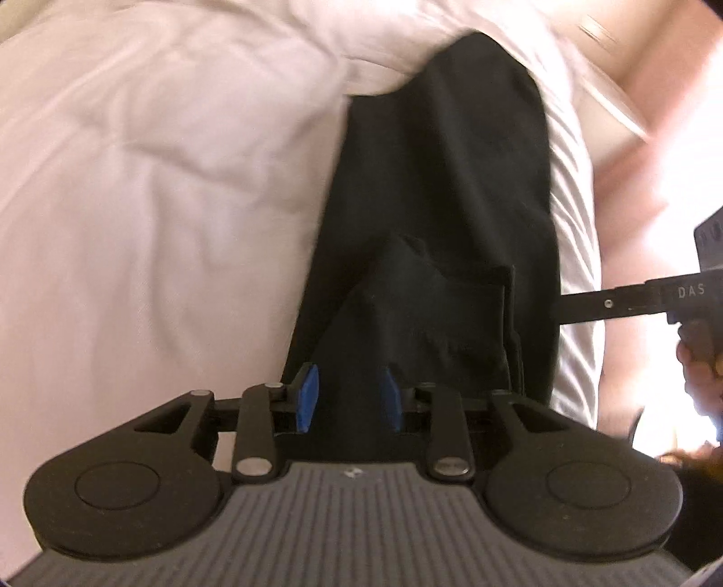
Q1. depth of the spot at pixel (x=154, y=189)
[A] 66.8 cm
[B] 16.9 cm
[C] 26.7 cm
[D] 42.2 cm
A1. C

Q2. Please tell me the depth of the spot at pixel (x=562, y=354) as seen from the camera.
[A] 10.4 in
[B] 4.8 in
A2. A

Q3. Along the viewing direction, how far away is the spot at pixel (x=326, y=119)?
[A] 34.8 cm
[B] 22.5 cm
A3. A

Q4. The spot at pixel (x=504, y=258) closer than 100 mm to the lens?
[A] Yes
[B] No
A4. B

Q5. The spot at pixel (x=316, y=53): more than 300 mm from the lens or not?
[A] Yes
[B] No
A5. A

